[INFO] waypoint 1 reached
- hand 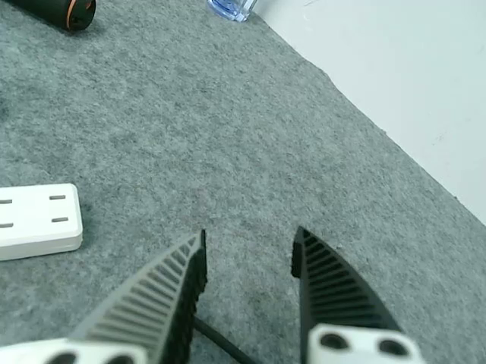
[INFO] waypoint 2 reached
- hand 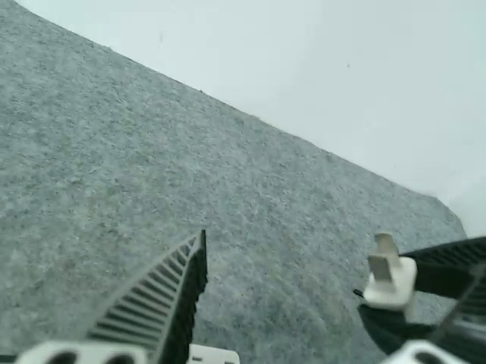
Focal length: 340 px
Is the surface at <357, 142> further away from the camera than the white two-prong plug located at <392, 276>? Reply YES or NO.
YES.
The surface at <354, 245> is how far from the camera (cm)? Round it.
42
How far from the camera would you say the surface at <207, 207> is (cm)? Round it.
32
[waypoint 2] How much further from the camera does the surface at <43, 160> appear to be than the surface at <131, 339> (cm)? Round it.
17
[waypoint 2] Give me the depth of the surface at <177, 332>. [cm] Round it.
9
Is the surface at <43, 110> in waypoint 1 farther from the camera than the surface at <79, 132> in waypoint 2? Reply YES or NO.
NO.
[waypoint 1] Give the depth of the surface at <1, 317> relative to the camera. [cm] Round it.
15
